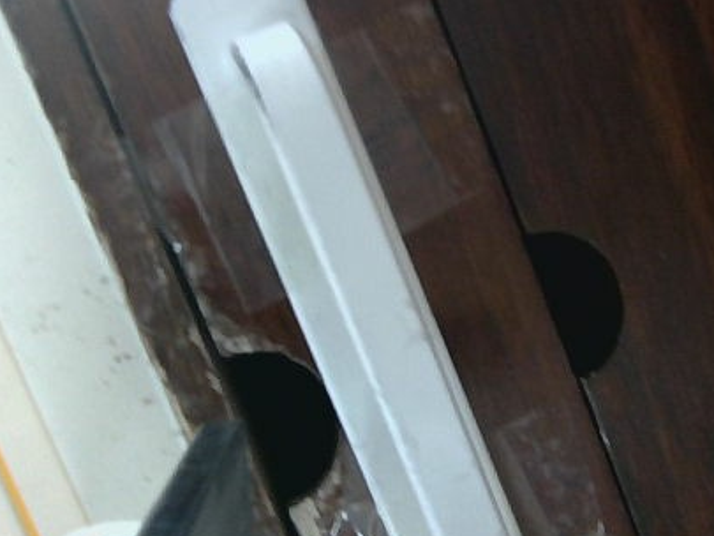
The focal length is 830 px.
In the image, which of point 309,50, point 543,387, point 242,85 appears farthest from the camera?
point 543,387

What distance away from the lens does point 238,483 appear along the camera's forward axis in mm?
135

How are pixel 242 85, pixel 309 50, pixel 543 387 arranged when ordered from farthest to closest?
1. pixel 543 387
2. pixel 242 85
3. pixel 309 50

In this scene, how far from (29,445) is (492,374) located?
0.109 m

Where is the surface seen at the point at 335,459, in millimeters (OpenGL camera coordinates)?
(-5, -46, -202)

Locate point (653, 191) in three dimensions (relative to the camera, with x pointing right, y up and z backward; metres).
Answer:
(0.076, 0.020, -0.206)

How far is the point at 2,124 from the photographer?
0.631 ft

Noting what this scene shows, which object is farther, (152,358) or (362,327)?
(152,358)

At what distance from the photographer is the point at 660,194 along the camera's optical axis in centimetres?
20.6

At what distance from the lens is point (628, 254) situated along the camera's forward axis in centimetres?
20.6

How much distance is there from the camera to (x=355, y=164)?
164 mm

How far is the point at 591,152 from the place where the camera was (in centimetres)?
20.3

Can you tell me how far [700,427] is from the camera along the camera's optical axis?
212mm

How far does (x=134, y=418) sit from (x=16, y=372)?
2.8 cm

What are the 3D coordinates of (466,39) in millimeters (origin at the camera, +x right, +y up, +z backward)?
(27, 56, -198)

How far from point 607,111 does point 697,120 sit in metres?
0.025

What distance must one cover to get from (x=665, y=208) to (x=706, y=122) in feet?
0.083

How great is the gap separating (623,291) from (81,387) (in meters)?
0.133

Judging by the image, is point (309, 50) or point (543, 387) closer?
point (309, 50)

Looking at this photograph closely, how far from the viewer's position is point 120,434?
0.201 meters

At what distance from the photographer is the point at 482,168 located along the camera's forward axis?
0.658 ft

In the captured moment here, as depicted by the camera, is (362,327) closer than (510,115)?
Yes

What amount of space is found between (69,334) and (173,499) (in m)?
0.096
